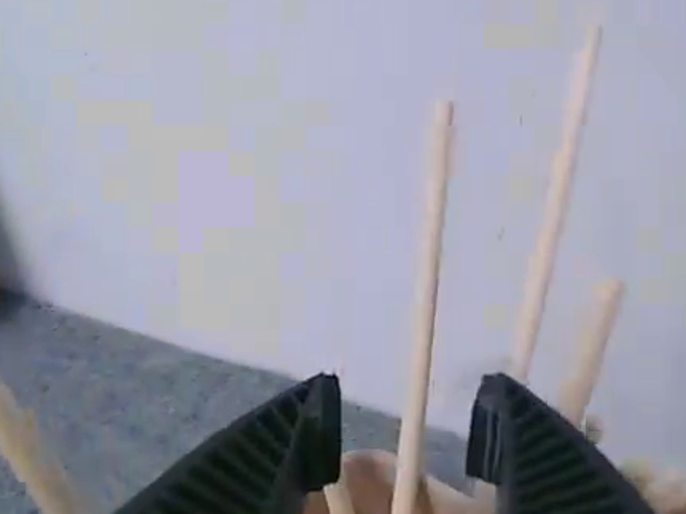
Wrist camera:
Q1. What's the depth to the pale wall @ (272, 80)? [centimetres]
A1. Roughly 33 cm from the viewpoint.

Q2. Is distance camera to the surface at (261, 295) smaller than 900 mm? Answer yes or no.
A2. yes

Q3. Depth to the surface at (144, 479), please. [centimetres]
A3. 38 cm.

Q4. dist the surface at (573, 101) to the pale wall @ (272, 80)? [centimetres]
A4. They're about 14 cm apart.

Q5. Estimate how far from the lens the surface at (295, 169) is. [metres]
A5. Estimated at 0.35 m.

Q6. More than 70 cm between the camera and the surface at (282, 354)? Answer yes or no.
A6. no

